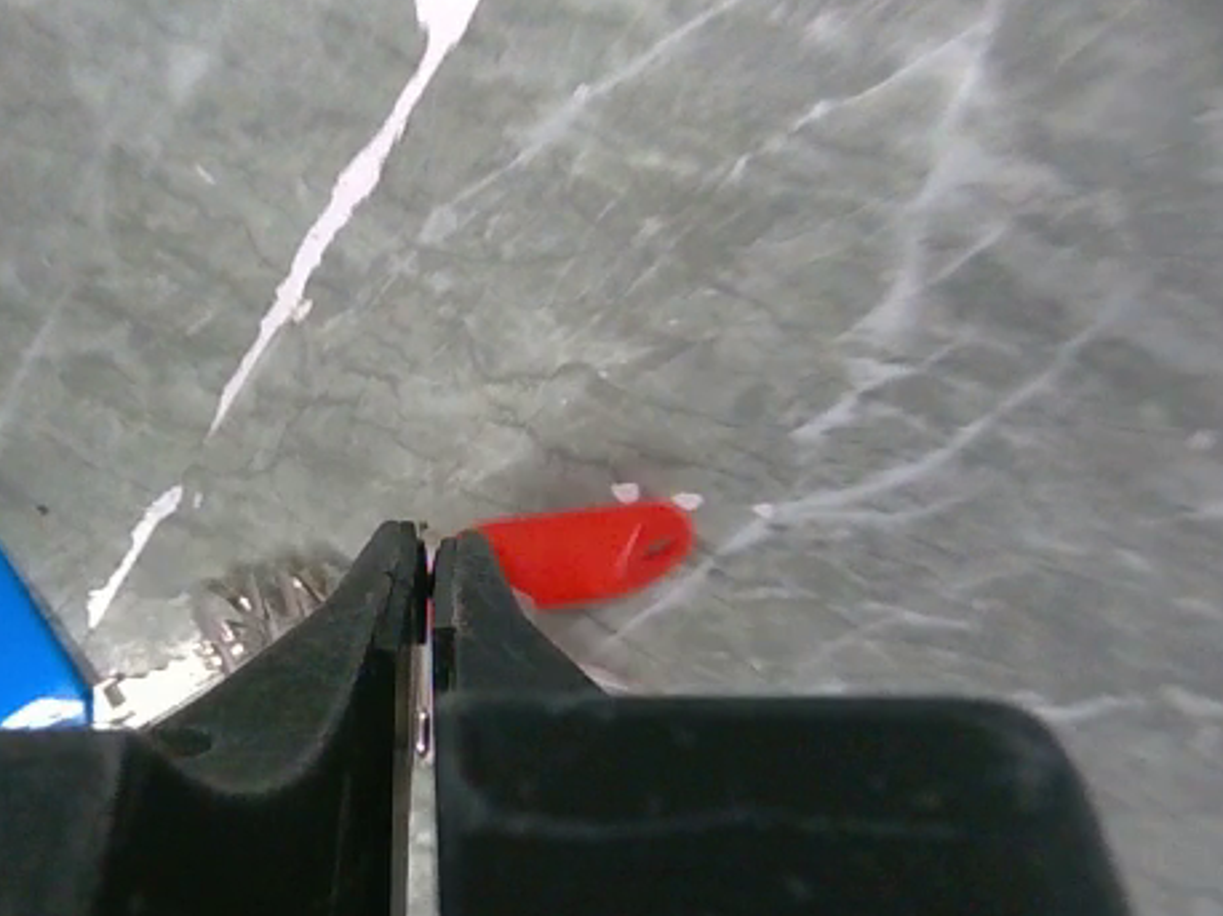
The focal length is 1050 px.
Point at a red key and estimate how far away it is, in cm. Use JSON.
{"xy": [591, 554], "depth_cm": 18.0}
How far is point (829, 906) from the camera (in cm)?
3.0
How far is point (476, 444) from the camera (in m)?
0.19
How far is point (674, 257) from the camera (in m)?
0.18
